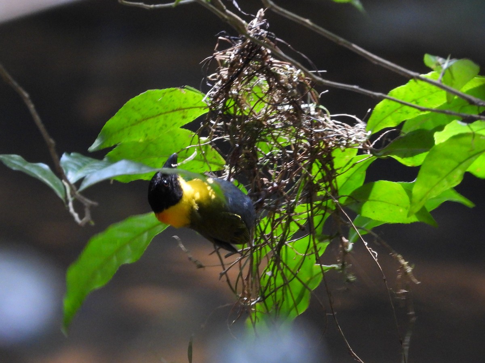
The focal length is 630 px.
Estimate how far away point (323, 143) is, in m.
0.471
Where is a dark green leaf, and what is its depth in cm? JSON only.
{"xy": [107, 258], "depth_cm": 43.6}
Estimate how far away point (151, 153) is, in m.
0.482
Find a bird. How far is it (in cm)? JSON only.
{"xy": [203, 207], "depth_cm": 44.3}
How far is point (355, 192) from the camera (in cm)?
49.3
